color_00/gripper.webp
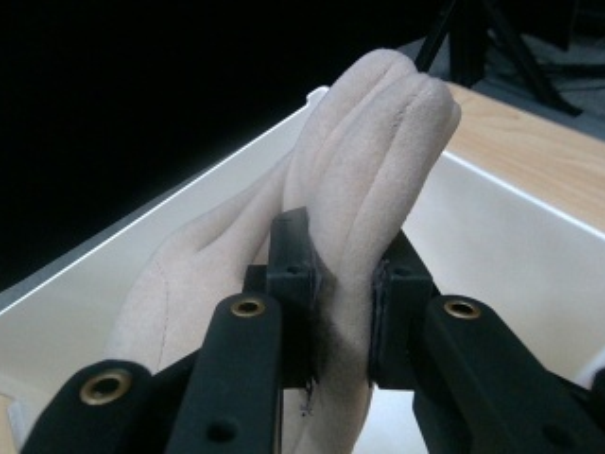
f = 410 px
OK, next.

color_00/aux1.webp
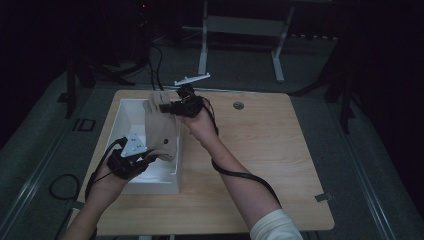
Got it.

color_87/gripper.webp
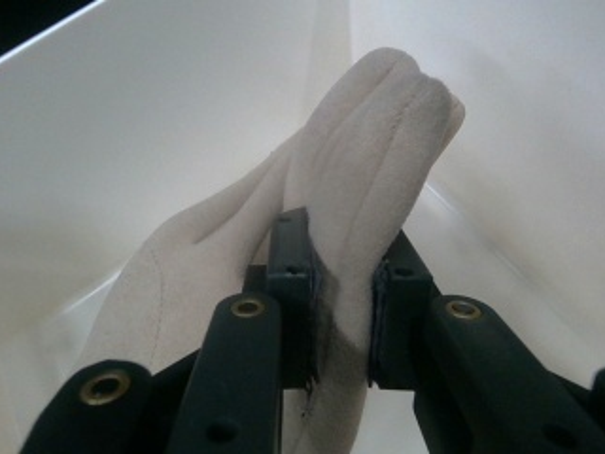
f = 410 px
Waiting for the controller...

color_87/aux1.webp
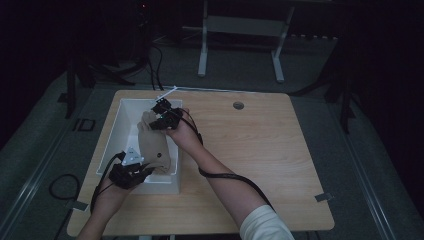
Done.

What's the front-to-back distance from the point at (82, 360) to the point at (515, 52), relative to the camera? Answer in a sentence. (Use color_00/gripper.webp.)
The extra depth of the point at (515, 52) over the point at (82, 360) is 918 millimeters.
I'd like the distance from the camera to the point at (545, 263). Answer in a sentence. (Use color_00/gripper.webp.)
The distance between the lens and the point at (545, 263) is 194 millimeters.
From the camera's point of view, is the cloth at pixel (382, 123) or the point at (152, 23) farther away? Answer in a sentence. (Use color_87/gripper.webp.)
Between the point at (152, 23) and the cloth at pixel (382, 123), the one lying at greater depth is the point at (152, 23).
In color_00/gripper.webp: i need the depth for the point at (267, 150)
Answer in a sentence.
The estimated depth of the point at (267, 150) from the camera is 284 millimeters.
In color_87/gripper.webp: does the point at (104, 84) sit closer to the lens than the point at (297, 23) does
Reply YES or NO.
YES
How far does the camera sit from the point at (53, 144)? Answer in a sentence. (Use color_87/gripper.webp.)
The z-distance from the camera to the point at (53, 144) is 174 millimeters.
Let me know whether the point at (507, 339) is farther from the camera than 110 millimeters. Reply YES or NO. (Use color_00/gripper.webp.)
NO
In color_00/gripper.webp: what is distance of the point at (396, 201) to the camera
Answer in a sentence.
Seen from the camera, the point at (396, 201) lies at a depth of 87 millimeters.
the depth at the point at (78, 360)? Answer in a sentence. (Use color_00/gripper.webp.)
The point at (78, 360) appears at a camera distance of 287 millimeters.
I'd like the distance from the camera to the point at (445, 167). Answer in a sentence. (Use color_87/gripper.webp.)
Measured from the camera, the point at (445, 167) is 224 millimeters away.
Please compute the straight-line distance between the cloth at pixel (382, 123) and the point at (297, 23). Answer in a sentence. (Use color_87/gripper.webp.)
Measured in 3D, the distance from the cloth at pixel (382, 123) to the point at (297, 23) is 134 millimeters.
